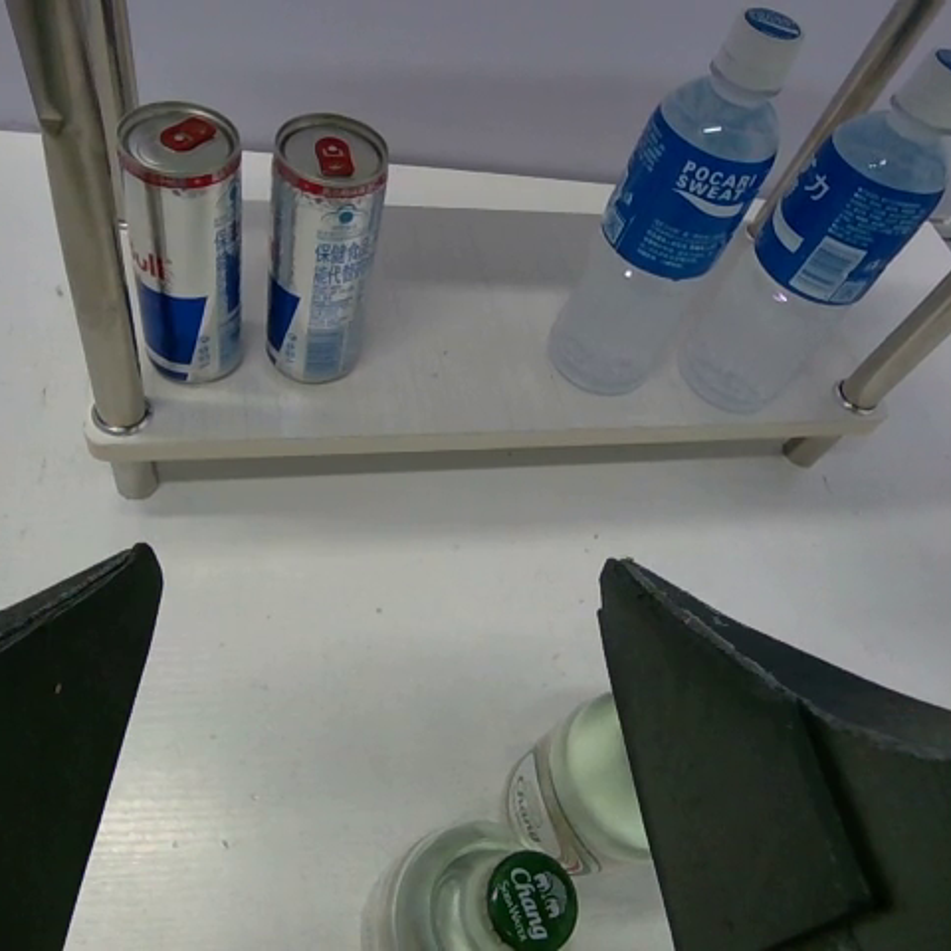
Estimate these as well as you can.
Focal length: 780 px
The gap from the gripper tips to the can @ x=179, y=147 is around twenty-five centimetres.
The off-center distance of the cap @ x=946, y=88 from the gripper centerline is twenty-four centimetres to the right.
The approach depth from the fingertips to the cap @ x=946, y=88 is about twenty-six centimetres.
